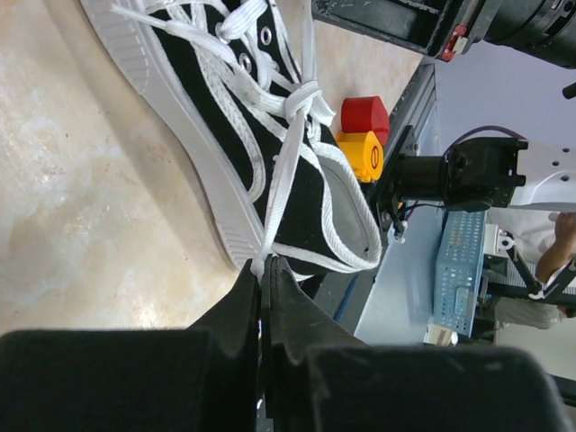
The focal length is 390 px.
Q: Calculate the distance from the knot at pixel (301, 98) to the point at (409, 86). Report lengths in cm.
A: 49.3 centimeters or so.
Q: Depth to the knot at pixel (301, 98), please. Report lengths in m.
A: 0.182 meters, roughly.
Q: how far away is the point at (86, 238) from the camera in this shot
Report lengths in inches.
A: Somewhere near 6.5 inches.
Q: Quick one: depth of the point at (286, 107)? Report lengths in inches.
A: The camera is 7.2 inches from the point at (286, 107).
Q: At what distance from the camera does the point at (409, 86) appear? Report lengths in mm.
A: It's 615 millimeters away.
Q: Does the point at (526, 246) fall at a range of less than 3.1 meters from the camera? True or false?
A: true
